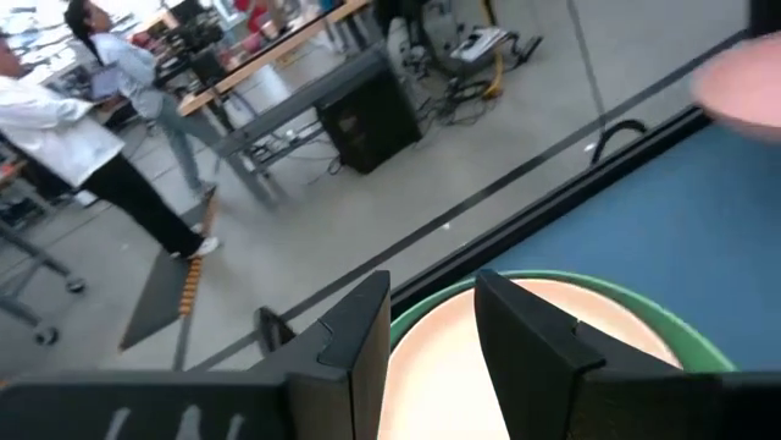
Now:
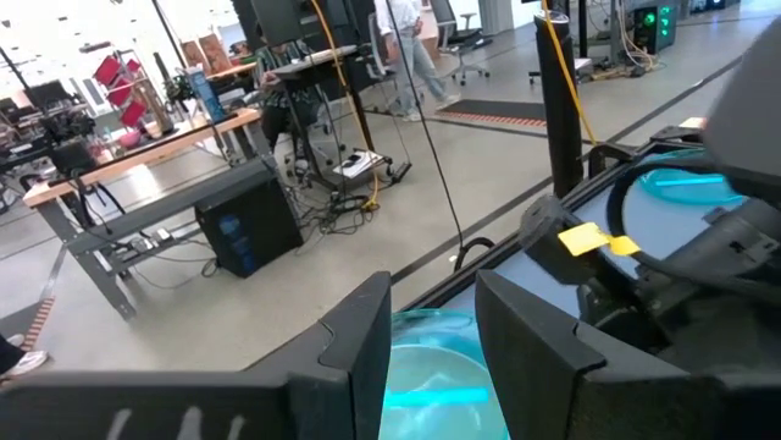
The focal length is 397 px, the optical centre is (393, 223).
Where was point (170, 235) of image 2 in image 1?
[297, 135]
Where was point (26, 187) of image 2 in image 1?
[178, 99]
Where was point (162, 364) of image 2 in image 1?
[302, 252]
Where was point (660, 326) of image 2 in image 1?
moved
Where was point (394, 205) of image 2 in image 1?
[521, 89]
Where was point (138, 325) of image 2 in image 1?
[281, 220]
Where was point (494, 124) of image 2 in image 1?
out of view
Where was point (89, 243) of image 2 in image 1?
[233, 147]
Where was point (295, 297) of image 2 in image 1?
[415, 192]
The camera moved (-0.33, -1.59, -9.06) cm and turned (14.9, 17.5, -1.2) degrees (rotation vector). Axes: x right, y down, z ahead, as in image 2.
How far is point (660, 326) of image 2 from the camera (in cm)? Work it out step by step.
Match in image 1: it moved, so can't triangulate
Estimated depth ≈ 18.2 cm
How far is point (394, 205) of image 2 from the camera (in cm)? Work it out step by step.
Match in image 1: (521, 89)
Lens distortion: small
Without the rotation = (521, 89) rotated by (-14.9, -17.5, 1.2) degrees = (393, 202)
Parallax in y = 202 − 205 = -3 px, too small to triangulate
Estimated depth ≈ 268.4 cm
